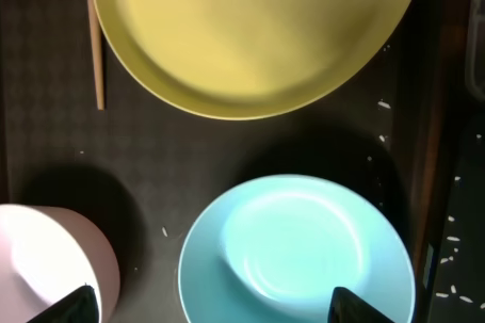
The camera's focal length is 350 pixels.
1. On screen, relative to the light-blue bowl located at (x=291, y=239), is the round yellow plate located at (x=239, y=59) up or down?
up
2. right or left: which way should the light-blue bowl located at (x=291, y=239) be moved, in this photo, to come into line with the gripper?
left
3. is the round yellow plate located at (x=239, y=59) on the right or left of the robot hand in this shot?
right
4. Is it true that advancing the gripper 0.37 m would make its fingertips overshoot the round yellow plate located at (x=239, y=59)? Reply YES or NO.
YES.
